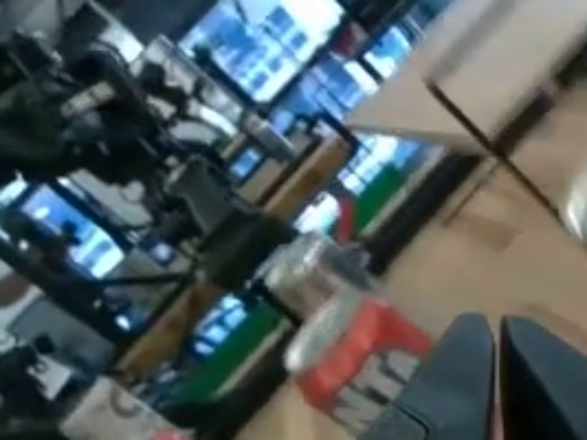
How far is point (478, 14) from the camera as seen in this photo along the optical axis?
54.5 centimetres

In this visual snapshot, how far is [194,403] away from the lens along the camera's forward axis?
779 millimetres

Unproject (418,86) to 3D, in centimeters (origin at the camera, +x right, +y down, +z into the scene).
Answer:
(9.2, -9.7, 51.9)

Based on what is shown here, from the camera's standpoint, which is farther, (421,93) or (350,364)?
(421,93)

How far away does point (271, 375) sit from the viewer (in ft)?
2.546

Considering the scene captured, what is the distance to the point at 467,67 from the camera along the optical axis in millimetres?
435

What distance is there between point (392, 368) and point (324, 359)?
3.3 centimetres

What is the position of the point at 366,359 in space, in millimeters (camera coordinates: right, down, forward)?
(35, 66, 342)

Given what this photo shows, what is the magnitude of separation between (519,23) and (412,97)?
122mm

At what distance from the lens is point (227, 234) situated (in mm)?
753

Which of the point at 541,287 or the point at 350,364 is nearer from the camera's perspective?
the point at 350,364

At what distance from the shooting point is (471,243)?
2.067 ft

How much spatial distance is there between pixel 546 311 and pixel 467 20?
246mm

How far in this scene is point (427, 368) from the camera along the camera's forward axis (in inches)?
3.29

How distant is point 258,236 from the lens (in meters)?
0.737

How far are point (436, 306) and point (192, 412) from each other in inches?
12.28

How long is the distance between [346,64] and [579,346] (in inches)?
77.00

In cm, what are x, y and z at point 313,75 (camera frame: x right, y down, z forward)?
(6.8, -44.4, 225.3)

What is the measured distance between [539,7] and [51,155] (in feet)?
1.222

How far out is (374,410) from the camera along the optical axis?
34.5 cm
